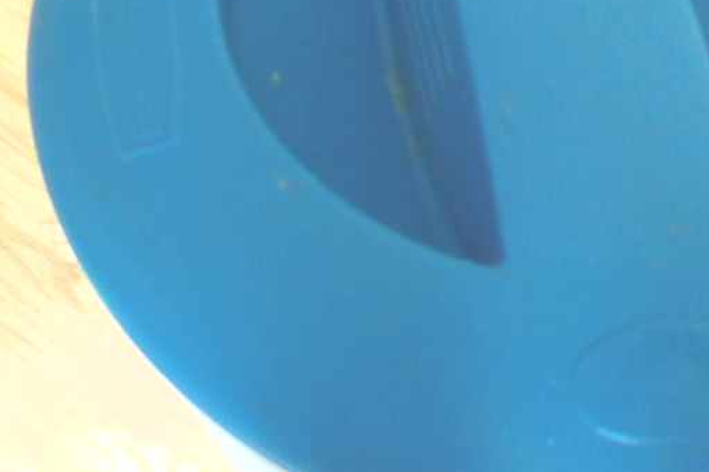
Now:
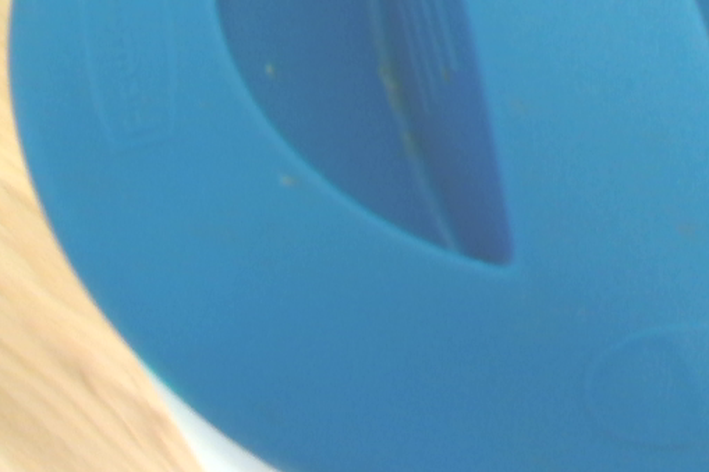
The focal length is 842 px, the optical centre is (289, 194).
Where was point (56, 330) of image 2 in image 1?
out of view
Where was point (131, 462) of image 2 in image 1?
[34, 308]
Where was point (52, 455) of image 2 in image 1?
out of view
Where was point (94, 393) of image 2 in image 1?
out of view
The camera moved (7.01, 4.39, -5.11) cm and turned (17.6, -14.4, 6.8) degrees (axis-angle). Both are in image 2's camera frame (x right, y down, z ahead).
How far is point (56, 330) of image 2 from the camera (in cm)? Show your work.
In image 1: out of view, so can't triangulate
Depth ≈ 41.5 cm
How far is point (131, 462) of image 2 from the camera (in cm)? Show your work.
In image 1: (34, 308)
Lens distortion: small
Without the rotation = (34, 308) rotated by (-17.6, 14.4, -6.8) degrees = (272, 601)
Shift in x = 272 - 131 = 141 px
Pixels from centre = 272 - 289 = -17 px
Depth = (focal length × move right - pixels from centre × move ahead) / shift = (842 × 7.01 - (-17) × (-5.11)) / 141 = (5902.42 - 86.87) / 141 = 5815.55 / 141 = 41.2 cm
